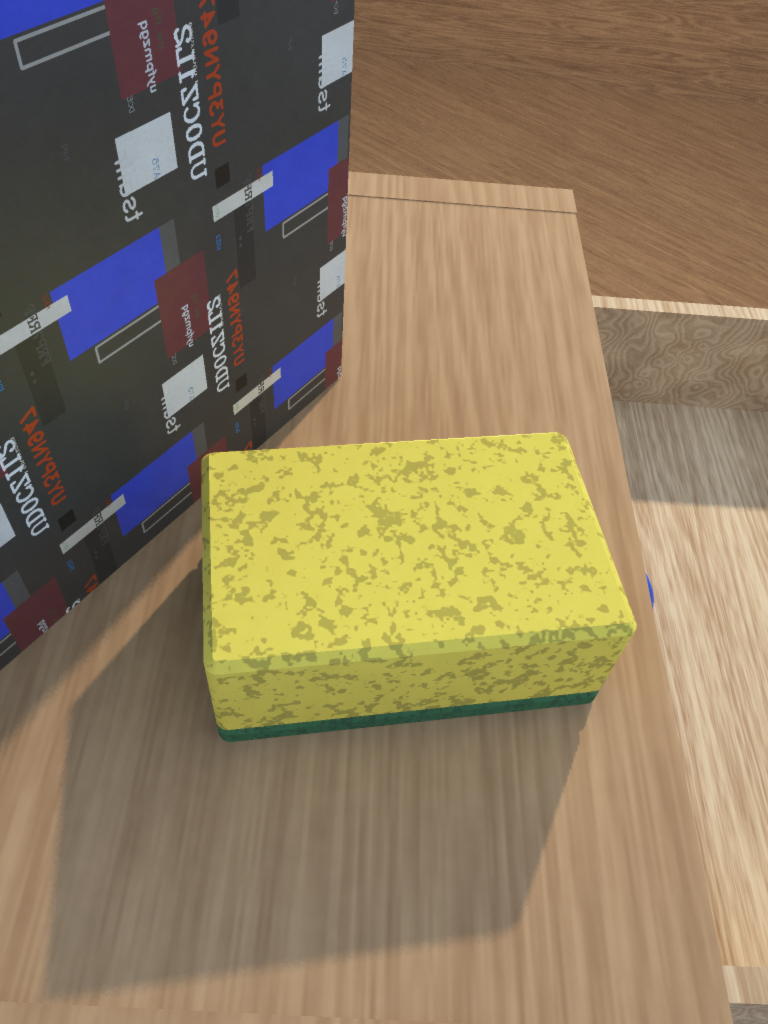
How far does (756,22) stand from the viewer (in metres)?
3.283

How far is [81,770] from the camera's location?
19.2 centimetres

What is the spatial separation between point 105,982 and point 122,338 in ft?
0.435

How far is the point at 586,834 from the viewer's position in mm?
191

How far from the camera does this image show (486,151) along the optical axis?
3.144 meters

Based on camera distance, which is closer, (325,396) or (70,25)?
(70,25)

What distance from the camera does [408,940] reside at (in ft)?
0.573

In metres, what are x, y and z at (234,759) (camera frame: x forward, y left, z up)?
(0.196, 0.035, -0.058)

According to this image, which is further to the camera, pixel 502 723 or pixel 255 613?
pixel 502 723

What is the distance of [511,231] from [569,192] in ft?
0.138

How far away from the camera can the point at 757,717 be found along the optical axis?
308 mm

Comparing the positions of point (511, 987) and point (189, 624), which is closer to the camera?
point (511, 987)

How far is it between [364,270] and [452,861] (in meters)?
0.215

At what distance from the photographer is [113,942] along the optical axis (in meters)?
0.171

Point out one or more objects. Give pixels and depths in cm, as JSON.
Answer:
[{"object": "sponge", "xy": [403, 584], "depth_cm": 18.5}]

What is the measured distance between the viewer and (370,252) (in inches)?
12.74

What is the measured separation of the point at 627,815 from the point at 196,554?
129 millimetres

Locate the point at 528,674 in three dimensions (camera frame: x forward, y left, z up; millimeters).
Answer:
(191, -33, -37)
